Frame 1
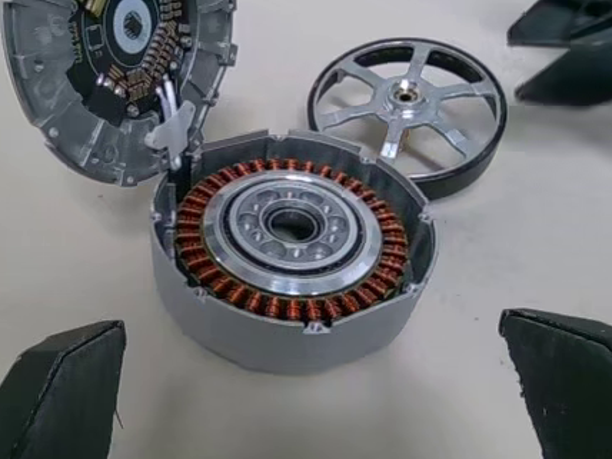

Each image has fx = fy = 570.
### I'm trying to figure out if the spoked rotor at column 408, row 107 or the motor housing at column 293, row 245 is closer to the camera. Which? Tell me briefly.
The motor housing, by the look of it.

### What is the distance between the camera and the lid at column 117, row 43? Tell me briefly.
0.144 m from the camera.

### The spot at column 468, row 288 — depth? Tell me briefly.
I'd estimate 0.190 m.

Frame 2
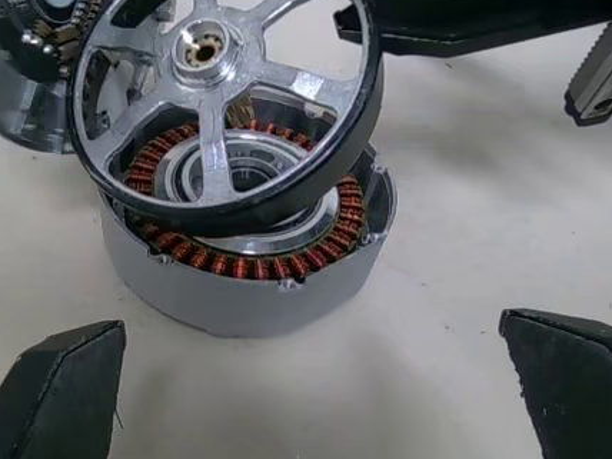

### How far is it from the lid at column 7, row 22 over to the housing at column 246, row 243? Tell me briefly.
0.073 m or so.

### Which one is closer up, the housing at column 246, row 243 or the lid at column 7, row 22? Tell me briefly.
The lid is nearer.

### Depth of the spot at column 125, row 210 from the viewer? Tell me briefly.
Its depth is about 0.141 m.

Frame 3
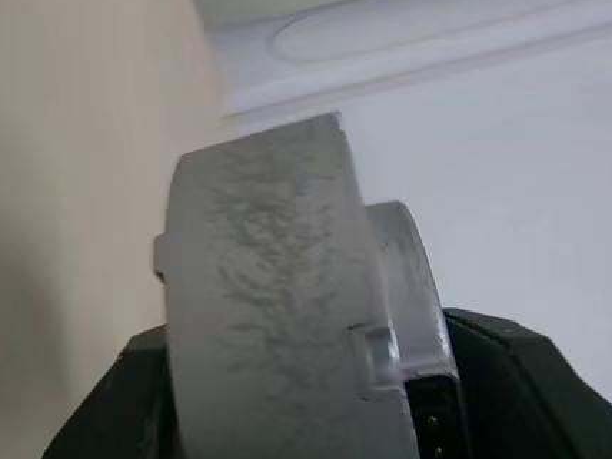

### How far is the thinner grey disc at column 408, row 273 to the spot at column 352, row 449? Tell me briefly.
Around 0.026 m.

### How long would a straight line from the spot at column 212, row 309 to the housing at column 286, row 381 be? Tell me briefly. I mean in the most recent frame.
0.013 m or so.

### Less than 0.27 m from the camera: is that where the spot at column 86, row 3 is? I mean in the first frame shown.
yes

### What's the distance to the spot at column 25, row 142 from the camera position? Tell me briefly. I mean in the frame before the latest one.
Approximately 0.128 m.

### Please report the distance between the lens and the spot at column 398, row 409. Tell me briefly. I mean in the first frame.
Close to 0.154 m.

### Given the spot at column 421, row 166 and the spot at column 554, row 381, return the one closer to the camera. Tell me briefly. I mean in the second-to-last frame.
The spot at column 554, row 381 is the nearer one.

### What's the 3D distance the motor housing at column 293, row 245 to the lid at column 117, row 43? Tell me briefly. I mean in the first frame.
Around 0.070 m.

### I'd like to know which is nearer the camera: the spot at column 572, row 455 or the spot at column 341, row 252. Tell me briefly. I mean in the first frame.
The spot at column 572, row 455 is nearer the lens.

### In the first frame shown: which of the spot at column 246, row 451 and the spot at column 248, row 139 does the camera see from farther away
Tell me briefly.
The spot at column 248, row 139 sits farther back.

